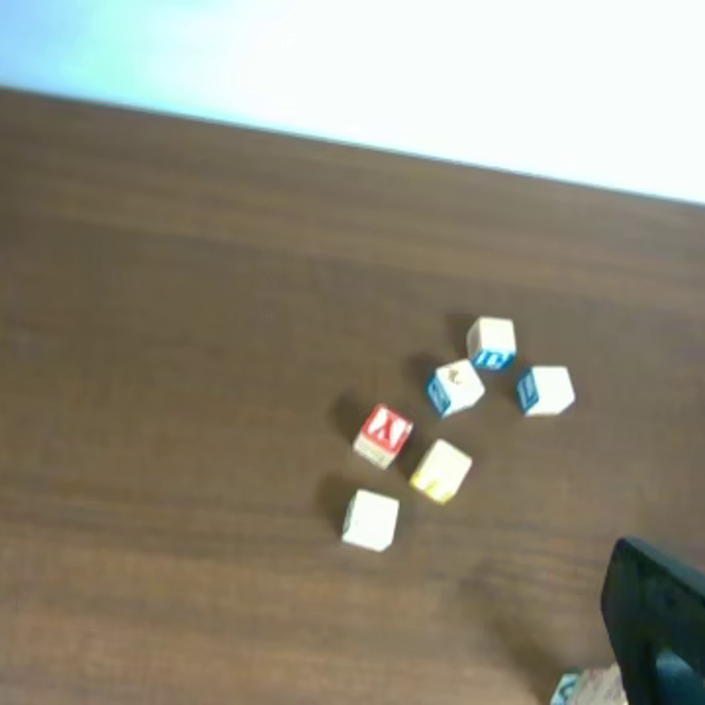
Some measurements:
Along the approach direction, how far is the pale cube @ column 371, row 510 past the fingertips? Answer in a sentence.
The remaining forward travel before the fingers are even with the pale cube @ column 371, row 510 is 27.9 cm.
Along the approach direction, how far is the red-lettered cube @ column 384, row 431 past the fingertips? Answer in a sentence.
The remaining forward travel before the fingers are even with the red-lettered cube @ column 384, row 431 is 32.7 cm.
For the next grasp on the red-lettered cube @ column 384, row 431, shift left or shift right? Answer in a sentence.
To line up with the red-lettered cube @ column 384, row 431, the gripper must shift right.
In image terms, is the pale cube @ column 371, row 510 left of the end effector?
nope
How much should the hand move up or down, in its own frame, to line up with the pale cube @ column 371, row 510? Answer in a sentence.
The up/down offset of the pale cube @ column 371, row 510 from the tool axis, in gripper coordinates, is 22.0 cm down.
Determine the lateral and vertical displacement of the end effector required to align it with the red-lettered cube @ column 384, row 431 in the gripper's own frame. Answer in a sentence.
The in-plane displacement from the gripper axis to the red-lettered cube @ column 384, row 431 amounts to 6.3 cm right and 18.7 cm down.
